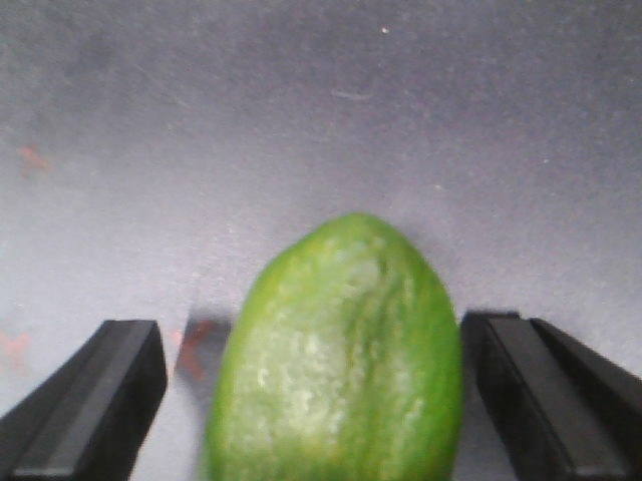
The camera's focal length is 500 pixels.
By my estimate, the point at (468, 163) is 154 millimetres from the camera.
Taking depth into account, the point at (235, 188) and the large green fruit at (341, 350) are 86 millimetres apart.
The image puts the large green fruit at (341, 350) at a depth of 94 millimetres.
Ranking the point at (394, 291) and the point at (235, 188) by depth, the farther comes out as the point at (235, 188).
